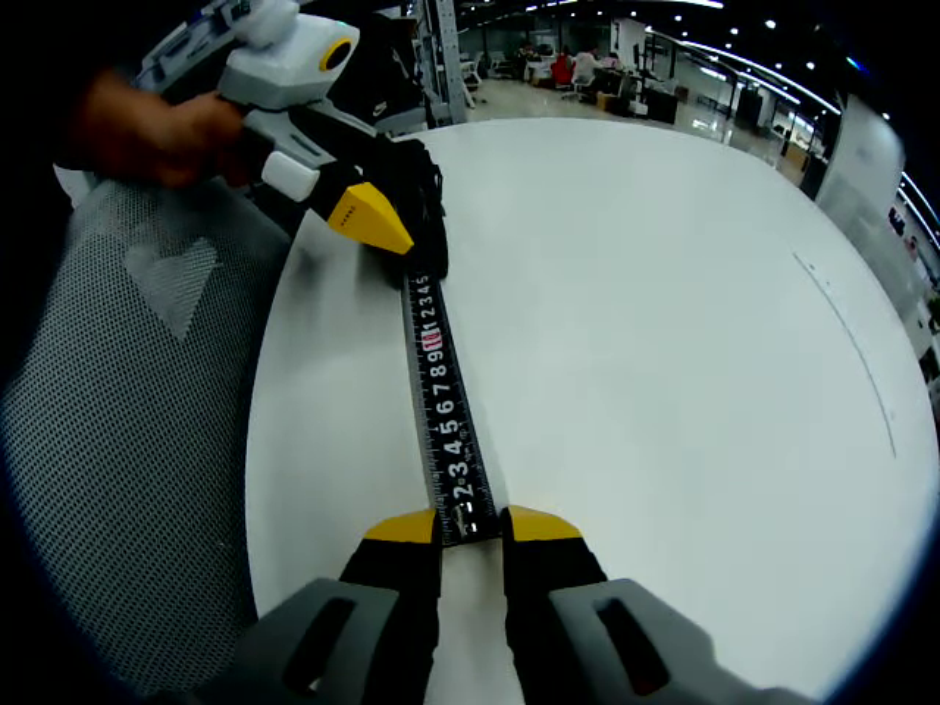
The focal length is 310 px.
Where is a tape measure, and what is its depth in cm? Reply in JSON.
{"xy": [458, 485], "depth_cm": 12.0}
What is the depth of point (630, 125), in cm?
43.7
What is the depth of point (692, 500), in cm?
11.7
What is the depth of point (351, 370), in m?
0.173
